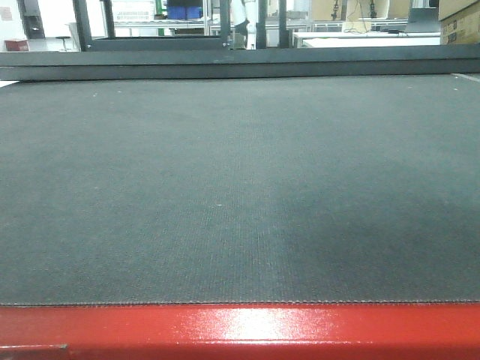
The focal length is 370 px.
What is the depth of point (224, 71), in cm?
107.6
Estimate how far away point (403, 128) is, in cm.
61.4
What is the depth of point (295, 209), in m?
0.374
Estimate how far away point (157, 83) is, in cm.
103.8
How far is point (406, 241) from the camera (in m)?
0.319
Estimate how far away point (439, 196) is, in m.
0.391
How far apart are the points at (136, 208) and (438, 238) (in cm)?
28.9
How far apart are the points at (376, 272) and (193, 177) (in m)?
0.253
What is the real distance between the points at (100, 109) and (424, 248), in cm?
67.9
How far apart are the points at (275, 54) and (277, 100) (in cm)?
28.5
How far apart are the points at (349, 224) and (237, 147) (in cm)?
25.8
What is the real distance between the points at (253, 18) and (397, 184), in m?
2.968
